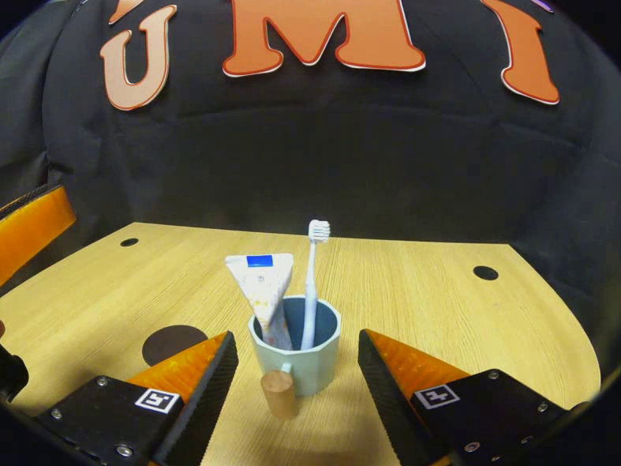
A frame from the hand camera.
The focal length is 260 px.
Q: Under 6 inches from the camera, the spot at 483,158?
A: no
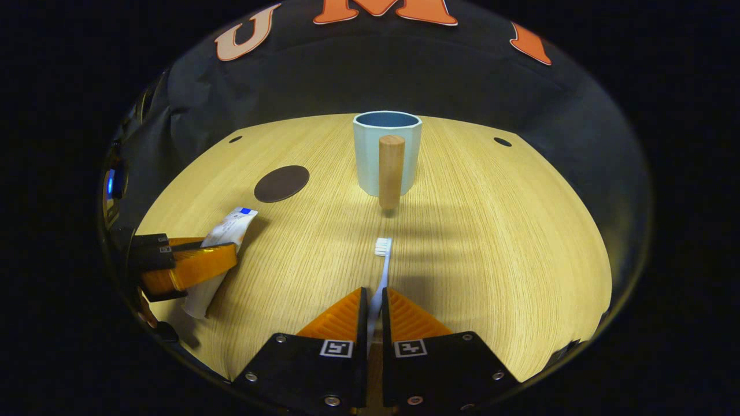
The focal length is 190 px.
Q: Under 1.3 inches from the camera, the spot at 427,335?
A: no
